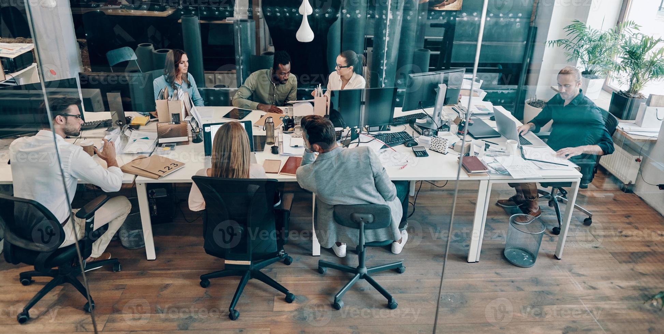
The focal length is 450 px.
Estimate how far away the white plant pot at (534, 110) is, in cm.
268.6
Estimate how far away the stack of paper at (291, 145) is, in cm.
299.8
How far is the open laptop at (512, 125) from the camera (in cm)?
296.9
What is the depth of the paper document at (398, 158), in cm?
294.3
